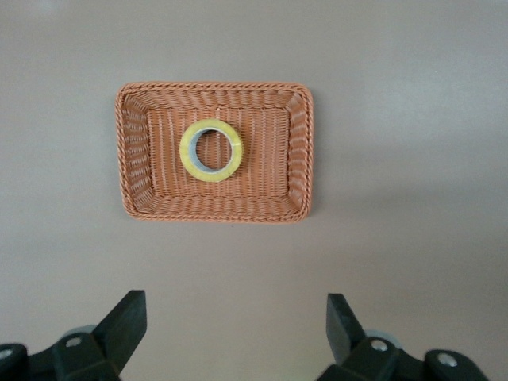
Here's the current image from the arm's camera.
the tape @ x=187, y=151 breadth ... 11 centimeters
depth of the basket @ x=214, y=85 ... 53 centimeters
